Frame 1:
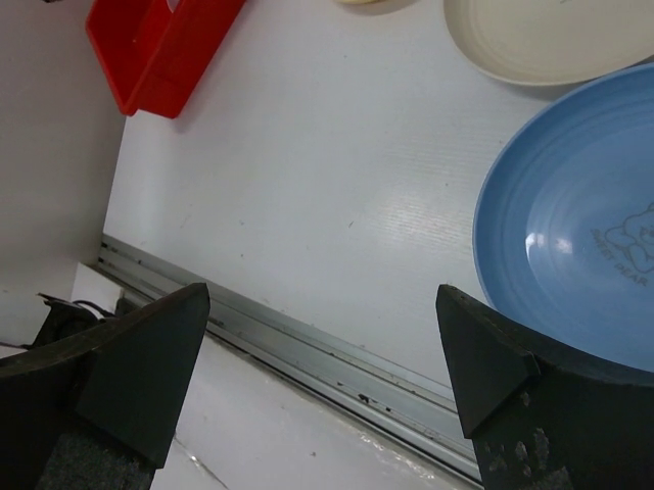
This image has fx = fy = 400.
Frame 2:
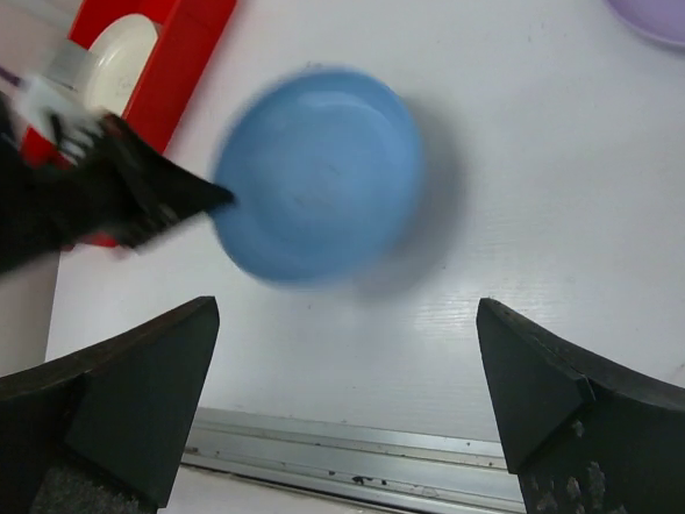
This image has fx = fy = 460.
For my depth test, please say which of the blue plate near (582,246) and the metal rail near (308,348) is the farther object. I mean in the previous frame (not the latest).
metal rail
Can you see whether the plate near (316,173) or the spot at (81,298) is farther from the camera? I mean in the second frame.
spot at (81,298)
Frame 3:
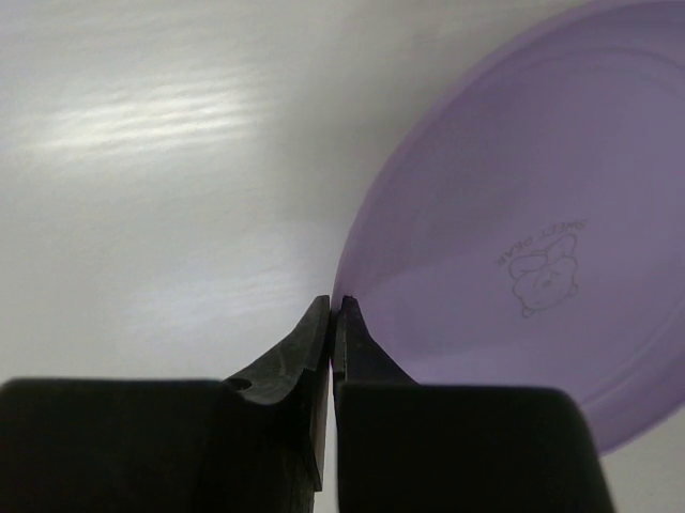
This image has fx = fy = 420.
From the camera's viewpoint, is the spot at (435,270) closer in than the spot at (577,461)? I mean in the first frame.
no
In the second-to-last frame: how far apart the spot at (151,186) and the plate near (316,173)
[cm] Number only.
13.8
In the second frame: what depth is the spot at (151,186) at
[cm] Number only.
35.5
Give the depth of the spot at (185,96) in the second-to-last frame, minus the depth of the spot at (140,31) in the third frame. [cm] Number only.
49.9
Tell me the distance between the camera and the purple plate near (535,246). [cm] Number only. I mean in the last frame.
17.0
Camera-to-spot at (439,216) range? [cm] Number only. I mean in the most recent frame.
15.4
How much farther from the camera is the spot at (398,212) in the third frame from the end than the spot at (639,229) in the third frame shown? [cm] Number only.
17.9
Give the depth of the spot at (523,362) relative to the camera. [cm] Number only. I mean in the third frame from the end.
8.0
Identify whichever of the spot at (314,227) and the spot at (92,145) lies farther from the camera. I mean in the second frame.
spot at (314,227)
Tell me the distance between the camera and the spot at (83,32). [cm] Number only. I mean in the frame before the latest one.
75.4
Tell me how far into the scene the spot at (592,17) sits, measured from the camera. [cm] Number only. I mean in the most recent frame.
13.5
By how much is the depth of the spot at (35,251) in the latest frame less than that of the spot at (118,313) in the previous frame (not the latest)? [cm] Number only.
48.5
